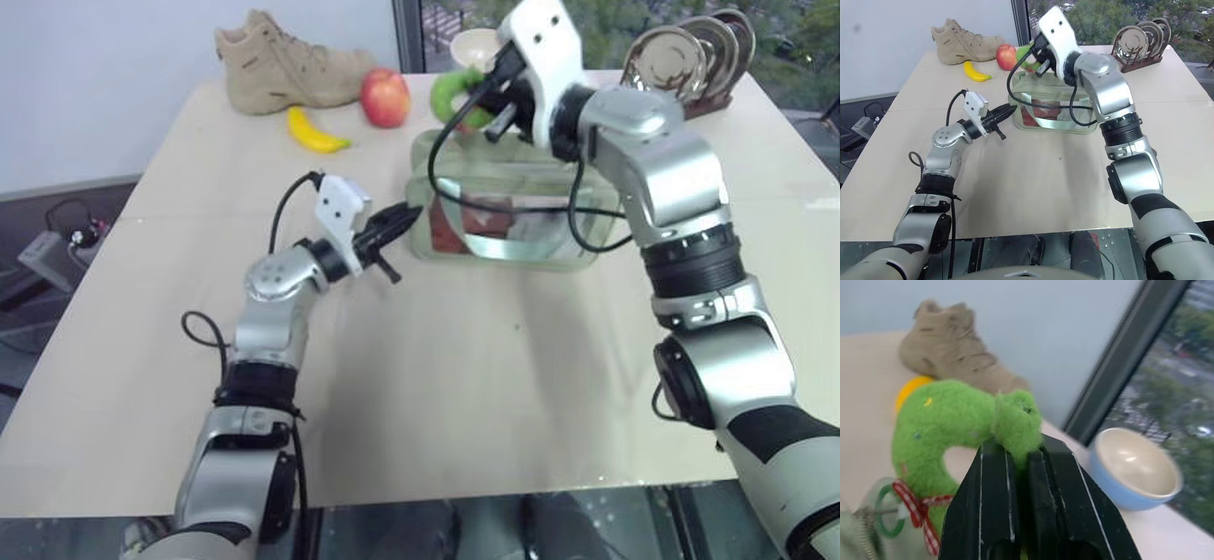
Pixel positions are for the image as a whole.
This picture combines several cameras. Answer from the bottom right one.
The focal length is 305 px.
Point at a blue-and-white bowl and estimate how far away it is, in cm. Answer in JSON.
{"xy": [1133, 469], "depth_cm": 46.3}
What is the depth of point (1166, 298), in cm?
53.9
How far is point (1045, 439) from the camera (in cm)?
8.5
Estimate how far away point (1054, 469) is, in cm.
7.1
